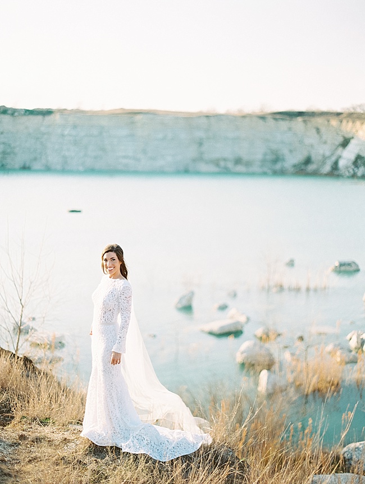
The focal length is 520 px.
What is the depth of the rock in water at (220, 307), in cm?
1361.7
